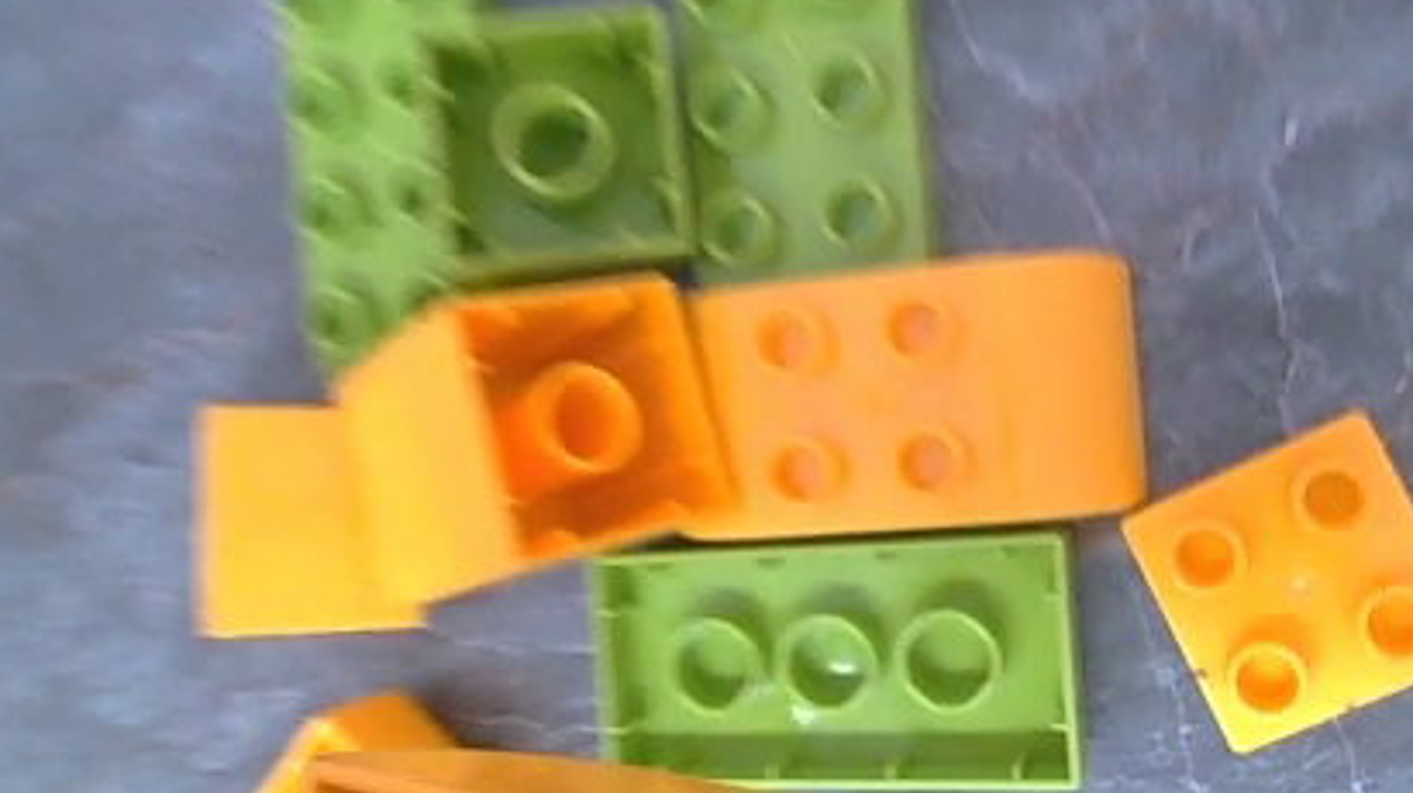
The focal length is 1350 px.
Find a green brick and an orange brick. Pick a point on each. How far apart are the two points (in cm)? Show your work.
Green brick: pixel (873, 663), depth ≈ 17.3 cm
Orange brick: pixel (1304, 584), depth ≈ 16.0 cm
Gap in the image plane ≈ 5.2 cm
Depth gap = 17.3 − 16.0 = 1.3 cm
Distance = √(gap in the image plane² + depth gap²) = √(5.2² + 1.3²) = 5.4 cm
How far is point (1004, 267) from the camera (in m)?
0.162
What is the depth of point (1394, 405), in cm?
16.5
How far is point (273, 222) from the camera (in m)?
0.215
